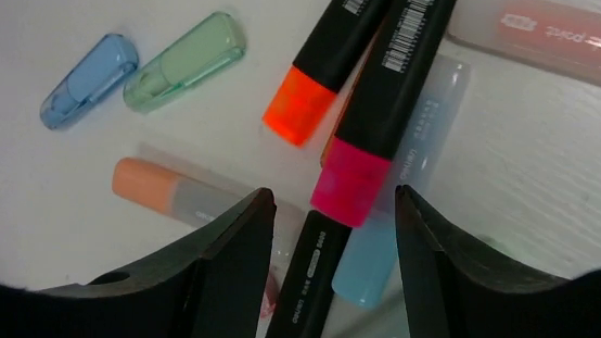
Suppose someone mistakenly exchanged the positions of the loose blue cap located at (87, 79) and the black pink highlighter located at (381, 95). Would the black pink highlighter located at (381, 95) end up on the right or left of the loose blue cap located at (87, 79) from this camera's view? left
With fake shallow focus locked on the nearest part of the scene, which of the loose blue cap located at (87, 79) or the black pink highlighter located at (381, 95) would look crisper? the black pink highlighter
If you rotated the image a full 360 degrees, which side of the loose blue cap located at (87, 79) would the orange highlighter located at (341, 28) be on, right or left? right
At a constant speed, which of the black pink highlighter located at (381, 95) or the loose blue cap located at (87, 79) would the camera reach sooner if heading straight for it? the black pink highlighter
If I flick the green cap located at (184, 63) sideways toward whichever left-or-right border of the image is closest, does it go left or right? left
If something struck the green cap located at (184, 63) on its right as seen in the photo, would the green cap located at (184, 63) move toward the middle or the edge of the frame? the edge
